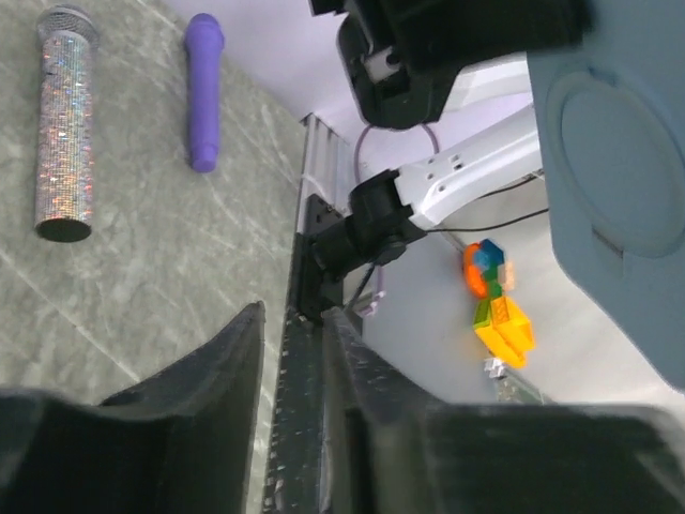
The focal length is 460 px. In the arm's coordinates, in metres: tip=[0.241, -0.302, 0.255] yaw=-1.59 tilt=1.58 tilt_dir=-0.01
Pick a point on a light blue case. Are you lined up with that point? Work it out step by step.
Light blue case: pixel (652, 96)
Spot straight below the gripper: (293, 314)
Error right in the image ≈ 0.007 m
Error up in the image ≈ 0.005 m
Image right, in the arm's axes = (cos(yaw), sin(yaw)) = (cos(-1.59), sin(-1.59)) = (-0.019, -1.000)
Image up, in the arm's axes = (-sin(yaw), cos(yaw)) = (1.000, -0.019)
Move = error right × image right + error up × image up = 0.007 × (-0.019, -1.000) + 0.005 × (1.000, -0.019) = (0.005, -0.007) m
Target = tip + move = (0.241, -0.302) + (0.005, -0.007) = (0.246, -0.309) m
Distance to move = √(0.005² + (-0.007)²) = 0.009 m
Lined up (within 0.02 m)? 0.009 < 0.02, so yes
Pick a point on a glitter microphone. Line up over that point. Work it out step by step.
Glitter microphone: pixel (69, 36)
Spot straight below the gripper: (293, 314)
Error right in the image ≈ -0.118 m
Error up in the image ≈ 0.324 m
Image right, in the arm's axes = (cos(yaw), sin(yaw)) = (cos(-1.59), sin(-1.59)) = (-0.019, -1.000)
Image up, in the arm's axes = (-sin(yaw), cos(yaw)) = (1.000, -0.019)
Move = error right × image right + error up × image up = -0.118 × (-0.019, -1.000) + 0.324 × (1.000, -0.019) = (0.326, 0.112) m
Target = tip + move = (0.241, -0.302) + (0.326, 0.112) = (0.567, -0.190) m
Distance to move = √(0.326² + 0.112²) = 0.345 m
Lined up already (within 0.02 m)? 0.345 ≥ 0.02, so no
